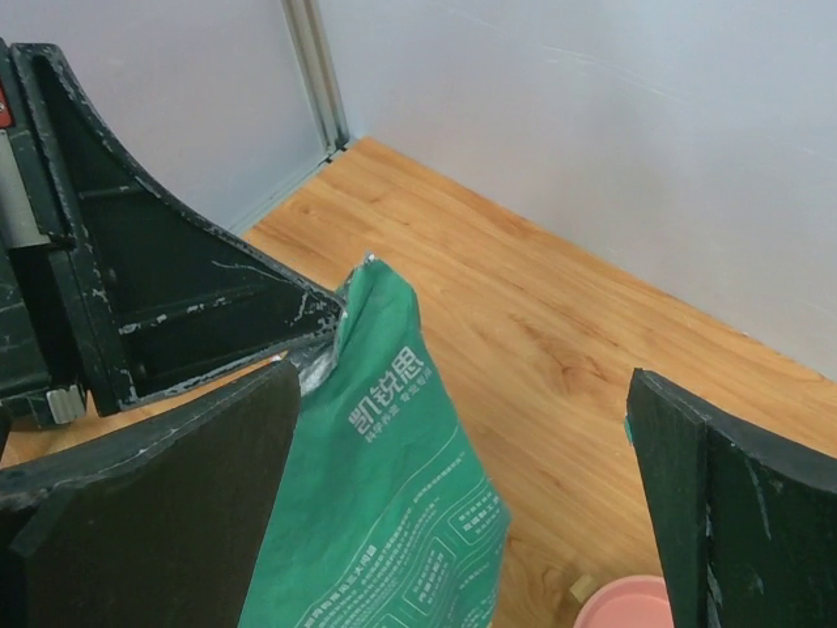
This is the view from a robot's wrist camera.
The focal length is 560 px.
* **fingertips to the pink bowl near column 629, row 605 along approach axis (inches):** 0.9
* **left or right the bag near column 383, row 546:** left
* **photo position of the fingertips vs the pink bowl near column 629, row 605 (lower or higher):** higher
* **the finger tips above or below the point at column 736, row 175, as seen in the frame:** below
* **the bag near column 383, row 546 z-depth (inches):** 9.3
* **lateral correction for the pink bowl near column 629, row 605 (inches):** 4.9 to the right
